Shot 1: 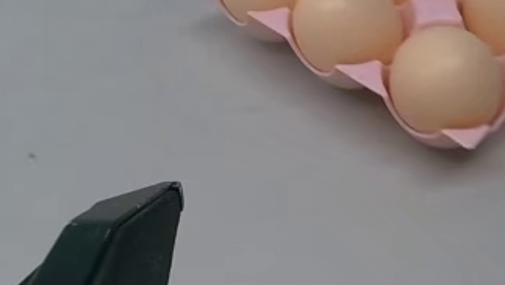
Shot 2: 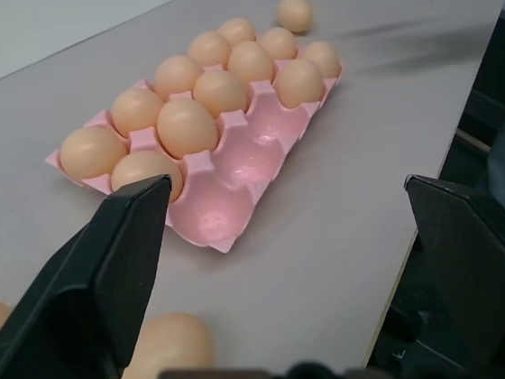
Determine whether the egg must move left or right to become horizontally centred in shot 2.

right

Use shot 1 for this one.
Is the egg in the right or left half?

right

